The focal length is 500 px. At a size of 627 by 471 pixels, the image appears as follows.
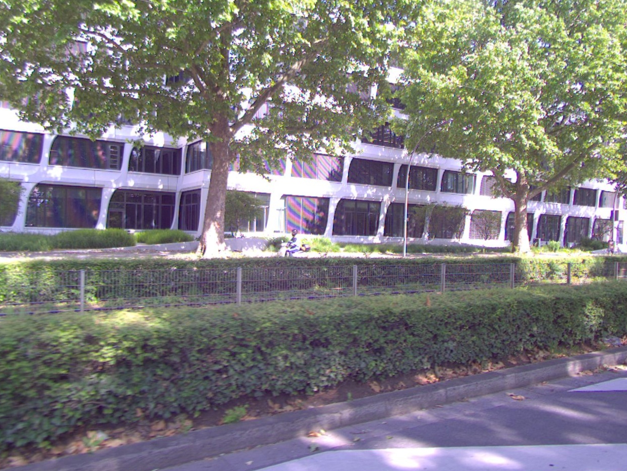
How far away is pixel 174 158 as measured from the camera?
41199mm

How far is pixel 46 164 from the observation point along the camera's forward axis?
116 feet

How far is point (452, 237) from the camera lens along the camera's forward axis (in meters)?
42.2

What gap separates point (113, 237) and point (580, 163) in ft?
124

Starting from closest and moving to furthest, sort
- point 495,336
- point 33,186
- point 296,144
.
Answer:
point 495,336, point 296,144, point 33,186

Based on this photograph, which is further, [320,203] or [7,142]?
[320,203]

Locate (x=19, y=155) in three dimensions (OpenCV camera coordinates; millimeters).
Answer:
(-21204, -5559, 34617)

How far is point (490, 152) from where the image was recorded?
29.5 m

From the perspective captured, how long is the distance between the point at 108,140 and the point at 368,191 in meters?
22.4

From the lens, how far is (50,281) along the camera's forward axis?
9.53m

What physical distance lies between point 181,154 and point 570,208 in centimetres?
4881

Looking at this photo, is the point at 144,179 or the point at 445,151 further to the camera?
the point at 445,151

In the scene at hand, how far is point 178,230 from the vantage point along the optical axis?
112 feet

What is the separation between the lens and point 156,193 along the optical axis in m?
40.5

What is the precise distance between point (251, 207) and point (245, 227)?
4078 mm

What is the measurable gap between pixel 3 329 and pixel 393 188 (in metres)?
42.3

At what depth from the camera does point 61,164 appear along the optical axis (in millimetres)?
35980

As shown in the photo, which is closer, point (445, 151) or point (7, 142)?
point (7, 142)

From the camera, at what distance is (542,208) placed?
199 feet

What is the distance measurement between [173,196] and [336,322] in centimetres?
3841

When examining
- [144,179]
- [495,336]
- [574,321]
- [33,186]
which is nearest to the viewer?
[495,336]

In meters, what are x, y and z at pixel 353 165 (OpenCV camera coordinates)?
(3.45, -6.00, 44.92)

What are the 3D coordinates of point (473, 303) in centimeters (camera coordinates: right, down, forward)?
(179, 73, 577)
